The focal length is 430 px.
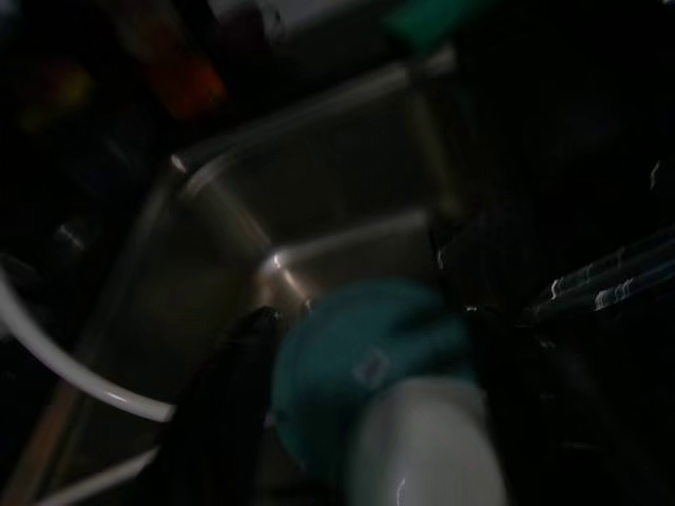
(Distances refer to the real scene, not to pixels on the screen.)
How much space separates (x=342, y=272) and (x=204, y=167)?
0.22m

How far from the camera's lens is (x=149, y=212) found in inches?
18.72

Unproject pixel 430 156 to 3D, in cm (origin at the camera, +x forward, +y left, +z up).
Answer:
(51.8, -10.6, 11.7)

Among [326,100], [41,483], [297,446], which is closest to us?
[41,483]

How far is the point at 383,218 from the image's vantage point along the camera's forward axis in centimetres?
58.0

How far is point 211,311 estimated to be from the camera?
506mm

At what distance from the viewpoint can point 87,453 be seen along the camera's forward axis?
1.072 ft

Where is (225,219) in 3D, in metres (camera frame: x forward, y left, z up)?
(0.541, 0.147, 0.043)

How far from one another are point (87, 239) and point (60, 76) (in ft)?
0.59

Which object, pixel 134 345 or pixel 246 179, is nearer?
pixel 134 345

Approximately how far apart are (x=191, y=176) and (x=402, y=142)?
0.25 m

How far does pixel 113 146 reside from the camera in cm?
49.5

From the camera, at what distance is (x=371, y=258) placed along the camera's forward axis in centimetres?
57.1

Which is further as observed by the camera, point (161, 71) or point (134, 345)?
point (161, 71)

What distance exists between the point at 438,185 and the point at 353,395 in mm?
286

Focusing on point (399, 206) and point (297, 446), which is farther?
point (399, 206)

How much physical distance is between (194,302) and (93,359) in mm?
136

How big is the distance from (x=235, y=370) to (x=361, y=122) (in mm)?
450

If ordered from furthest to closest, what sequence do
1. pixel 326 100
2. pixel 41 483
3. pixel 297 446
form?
1. pixel 326 100
2. pixel 297 446
3. pixel 41 483

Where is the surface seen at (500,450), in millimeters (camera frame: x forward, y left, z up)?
(78, -28, -35)

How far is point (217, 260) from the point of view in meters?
0.54

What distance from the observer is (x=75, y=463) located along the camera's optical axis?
31.8cm

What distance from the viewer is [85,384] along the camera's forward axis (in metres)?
0.26
